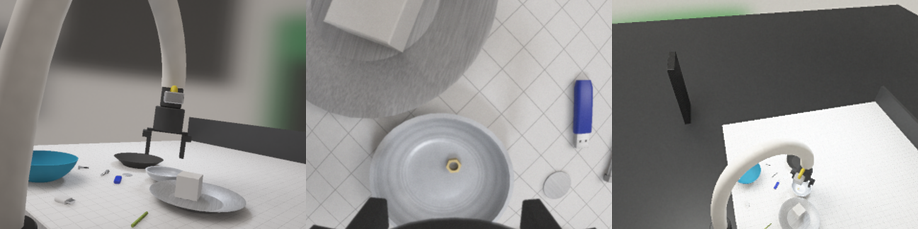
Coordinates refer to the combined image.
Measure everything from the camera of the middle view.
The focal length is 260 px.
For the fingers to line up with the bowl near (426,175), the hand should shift 2 centimeters to the left.
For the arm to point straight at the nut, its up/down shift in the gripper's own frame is 1 centimeter up.
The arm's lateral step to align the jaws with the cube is 4 centimeters to the left.
